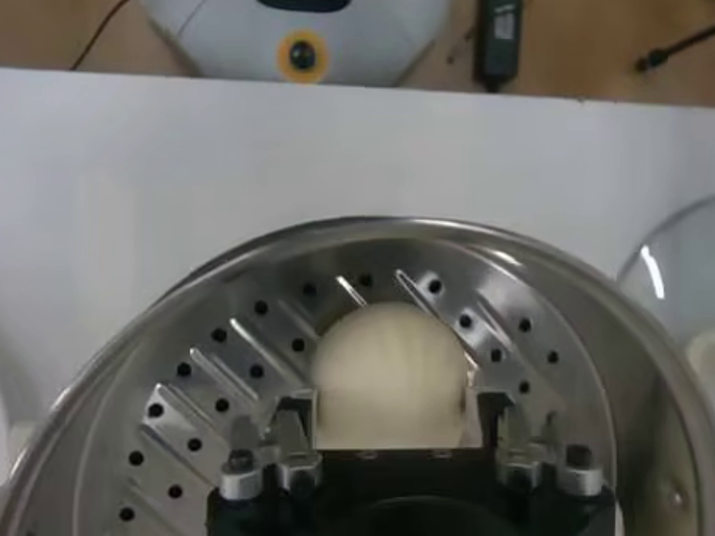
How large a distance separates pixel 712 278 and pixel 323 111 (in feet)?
1.234

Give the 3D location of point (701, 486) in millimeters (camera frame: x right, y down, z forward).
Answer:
(152, 96, 217)

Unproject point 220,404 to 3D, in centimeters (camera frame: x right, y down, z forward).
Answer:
(-6.6, 6.5, 24.6)

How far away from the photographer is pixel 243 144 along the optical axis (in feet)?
1.254

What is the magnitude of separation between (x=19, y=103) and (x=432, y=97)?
294 millimetres

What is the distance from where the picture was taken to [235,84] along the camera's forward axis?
0.379 m

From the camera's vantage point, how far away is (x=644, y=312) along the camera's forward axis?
19.6cm

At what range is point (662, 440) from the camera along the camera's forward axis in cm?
23.7

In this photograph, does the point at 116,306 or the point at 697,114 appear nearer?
the point at 116,306

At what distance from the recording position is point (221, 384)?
244mm

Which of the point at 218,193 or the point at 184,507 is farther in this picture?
the point at 218,193

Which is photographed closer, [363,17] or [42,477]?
[42,477]

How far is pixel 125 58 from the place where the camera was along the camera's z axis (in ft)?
3.435

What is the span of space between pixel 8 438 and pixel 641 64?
1.439 m

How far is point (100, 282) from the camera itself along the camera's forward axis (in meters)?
0.370

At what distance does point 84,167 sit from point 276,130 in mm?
137

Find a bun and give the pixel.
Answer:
[391,382]

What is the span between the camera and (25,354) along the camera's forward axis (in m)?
0.363
